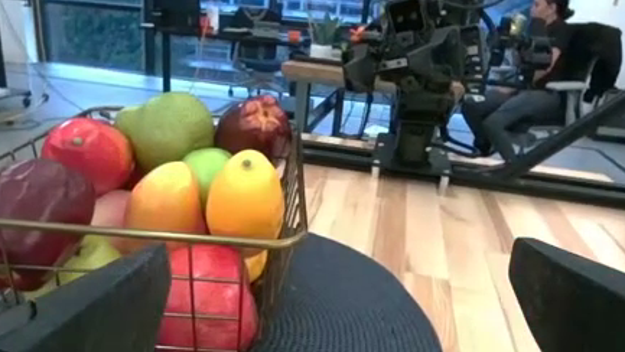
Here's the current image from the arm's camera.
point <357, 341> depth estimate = 0.360 m
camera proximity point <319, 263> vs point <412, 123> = Point <319, 263>
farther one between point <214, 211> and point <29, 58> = Point <29, 58>
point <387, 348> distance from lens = 0.355 m
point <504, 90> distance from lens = 2.677 m
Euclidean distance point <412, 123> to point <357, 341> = 0.447 m
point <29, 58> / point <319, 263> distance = 4.550 m
